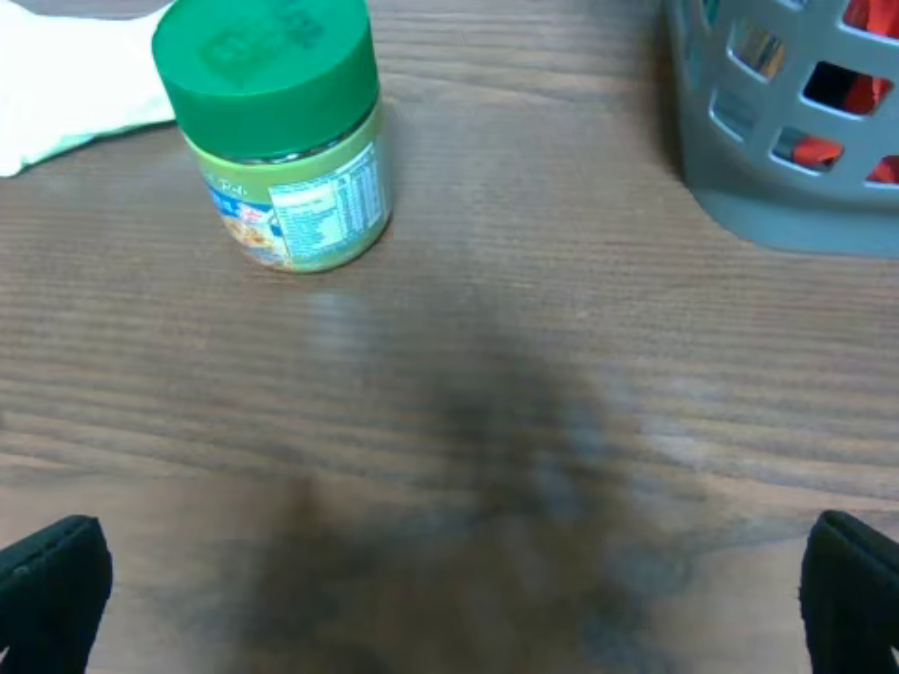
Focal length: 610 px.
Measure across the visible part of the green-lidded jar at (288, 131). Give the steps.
Real span ≈ 6.2 cm
Endpoints: (187, 141), (381, 123)
Span in the image = √((381 − 187)² + (141 − 123)²) = 195 px
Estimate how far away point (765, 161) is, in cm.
19.2
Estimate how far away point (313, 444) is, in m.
0.200
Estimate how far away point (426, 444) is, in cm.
19.7
